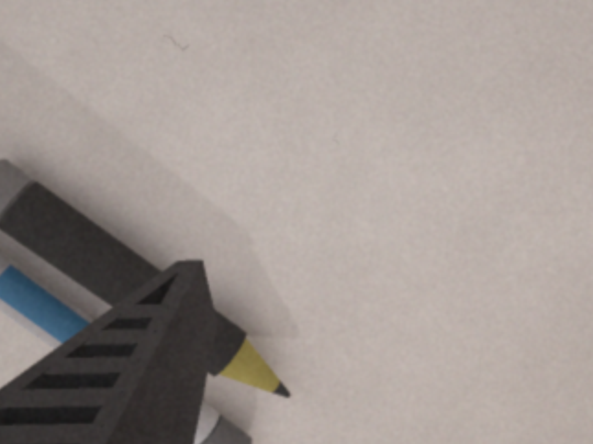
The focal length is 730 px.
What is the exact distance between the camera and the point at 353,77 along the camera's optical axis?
0.644 ft

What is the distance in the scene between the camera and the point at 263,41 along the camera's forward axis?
0.641 ft

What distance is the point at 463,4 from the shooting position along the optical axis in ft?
0.609

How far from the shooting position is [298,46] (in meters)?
0.195

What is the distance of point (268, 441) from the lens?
0.811ft

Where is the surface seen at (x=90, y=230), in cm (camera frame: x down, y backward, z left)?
(0.2, -21.1, 5.6)

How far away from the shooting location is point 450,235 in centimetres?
21.1

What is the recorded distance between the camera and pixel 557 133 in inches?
7.69

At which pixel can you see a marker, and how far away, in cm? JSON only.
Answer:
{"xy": [0, 281], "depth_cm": 21.9}

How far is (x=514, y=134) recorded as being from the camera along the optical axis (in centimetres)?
19.7
